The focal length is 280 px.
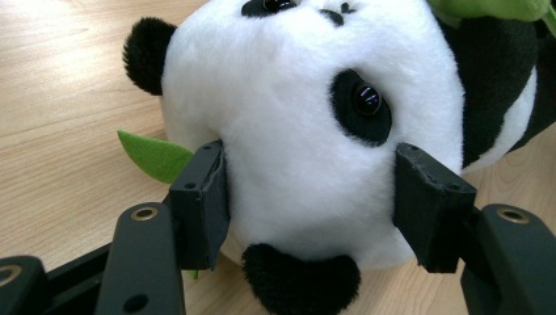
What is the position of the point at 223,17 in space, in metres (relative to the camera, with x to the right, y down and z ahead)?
(-0.021, -0.055, 0.112)

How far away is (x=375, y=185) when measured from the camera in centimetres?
9.0

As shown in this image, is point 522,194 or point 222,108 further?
point 522,194

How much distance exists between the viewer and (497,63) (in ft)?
0.344

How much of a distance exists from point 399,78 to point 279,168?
5.4cm

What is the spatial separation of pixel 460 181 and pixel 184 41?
0.113 metres

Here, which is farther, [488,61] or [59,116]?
[59,116]

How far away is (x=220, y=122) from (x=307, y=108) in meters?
0.033

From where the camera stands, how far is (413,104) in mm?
105

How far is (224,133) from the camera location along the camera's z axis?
101 mm

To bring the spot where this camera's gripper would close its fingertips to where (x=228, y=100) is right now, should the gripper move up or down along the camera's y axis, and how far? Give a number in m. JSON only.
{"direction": "up", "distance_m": 0.028}

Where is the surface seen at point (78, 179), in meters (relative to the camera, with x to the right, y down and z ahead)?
(-0.095, 0.011, 0.135)

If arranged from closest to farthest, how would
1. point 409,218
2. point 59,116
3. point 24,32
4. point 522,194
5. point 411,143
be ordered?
point 409,218 < point 411,143 < point 59,116 < point 24,32 < point 522,194

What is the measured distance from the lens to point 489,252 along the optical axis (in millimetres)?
58

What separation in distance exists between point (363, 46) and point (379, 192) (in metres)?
0.051

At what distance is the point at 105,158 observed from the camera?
145 mm

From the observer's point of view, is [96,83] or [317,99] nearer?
[317,99]

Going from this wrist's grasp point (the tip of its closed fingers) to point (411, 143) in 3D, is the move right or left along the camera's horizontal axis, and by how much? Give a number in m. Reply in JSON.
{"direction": "right", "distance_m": 0.039}

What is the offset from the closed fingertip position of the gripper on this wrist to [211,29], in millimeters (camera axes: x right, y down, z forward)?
(-36, -57, 0)

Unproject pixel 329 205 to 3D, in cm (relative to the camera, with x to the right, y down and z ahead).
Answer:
(1.9, 1.7, 10.0)

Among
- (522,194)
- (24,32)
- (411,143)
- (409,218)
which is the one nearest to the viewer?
(409,218)

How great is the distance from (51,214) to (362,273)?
0.497ft

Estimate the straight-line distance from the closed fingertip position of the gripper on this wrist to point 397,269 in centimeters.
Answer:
9.2

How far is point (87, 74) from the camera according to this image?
0.565 ft

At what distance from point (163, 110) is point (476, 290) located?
0.453 feet

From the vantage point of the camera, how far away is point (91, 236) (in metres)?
0.123

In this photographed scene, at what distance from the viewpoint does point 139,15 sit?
22.0 cm
